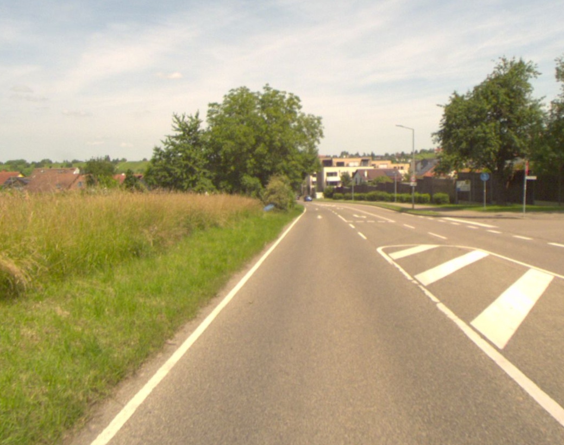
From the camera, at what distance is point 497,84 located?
4046cm

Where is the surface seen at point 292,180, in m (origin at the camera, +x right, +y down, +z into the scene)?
(1.10, -3.89, 44.86)

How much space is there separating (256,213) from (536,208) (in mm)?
20198

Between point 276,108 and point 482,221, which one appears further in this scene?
point 276,108

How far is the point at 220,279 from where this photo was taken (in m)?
9.56

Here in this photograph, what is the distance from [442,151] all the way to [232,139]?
18704mm

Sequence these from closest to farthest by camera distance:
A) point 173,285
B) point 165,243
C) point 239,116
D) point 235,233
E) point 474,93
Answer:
1. point 173,285
2. point 165,243
3. point 235,233
4. point 474,93
5. point 239,116

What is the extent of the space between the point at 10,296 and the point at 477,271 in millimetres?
8752

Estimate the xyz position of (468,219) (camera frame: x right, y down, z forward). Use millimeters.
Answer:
(12309, -214, 31803)

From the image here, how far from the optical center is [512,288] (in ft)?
27.9

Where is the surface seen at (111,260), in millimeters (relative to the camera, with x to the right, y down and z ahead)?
(-2963, 644, 8903)

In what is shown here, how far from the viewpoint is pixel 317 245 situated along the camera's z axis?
642 inches

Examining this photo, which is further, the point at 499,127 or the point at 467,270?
the point at 499,127

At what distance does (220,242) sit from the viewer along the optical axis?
1461 centimetres

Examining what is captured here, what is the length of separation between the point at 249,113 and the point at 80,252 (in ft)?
135

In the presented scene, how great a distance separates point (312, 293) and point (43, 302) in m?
4.10

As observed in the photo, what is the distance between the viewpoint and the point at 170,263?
10.6 meters

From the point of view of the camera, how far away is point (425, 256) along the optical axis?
1305 centimetres

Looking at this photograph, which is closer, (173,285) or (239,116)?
(173,285)

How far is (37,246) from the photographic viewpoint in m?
7.42

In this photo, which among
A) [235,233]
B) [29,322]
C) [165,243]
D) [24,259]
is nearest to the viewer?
[29,322]

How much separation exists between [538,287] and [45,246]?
8.01 meters

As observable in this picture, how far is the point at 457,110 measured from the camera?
129ft
